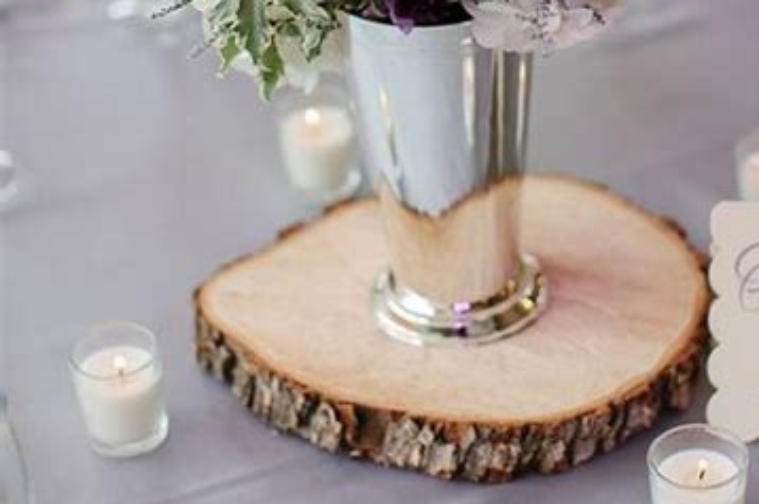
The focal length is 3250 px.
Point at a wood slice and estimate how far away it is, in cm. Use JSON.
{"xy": [467, 388], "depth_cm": 183.3}
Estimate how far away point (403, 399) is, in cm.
182.3
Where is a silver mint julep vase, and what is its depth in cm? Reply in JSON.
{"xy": [446, 183], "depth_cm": 184.9}
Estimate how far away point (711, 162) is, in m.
2.109
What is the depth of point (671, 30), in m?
2.289
